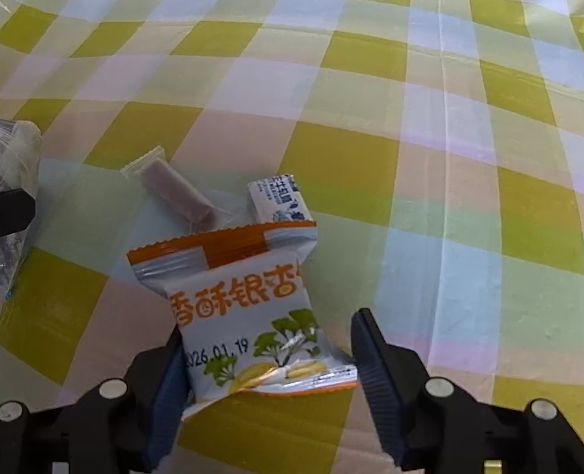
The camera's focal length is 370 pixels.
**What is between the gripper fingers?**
A small snack packet.

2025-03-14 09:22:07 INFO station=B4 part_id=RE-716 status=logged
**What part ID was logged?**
RE-716

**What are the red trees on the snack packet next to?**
The trees are green, not red; they're below the orange writing.

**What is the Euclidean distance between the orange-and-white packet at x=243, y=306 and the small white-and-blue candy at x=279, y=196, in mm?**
63 mm

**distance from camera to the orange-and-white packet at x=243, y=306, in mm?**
99 mm

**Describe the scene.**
A dark two-fingered gripper is positioned around a small snack packet with orange Chinese writing. Behind the packet are two smaller wrapped items, and a clear plastic item is partly visible at the left edge. Everything rests on a checked cloth in olive, pale blue and pinkish tones.

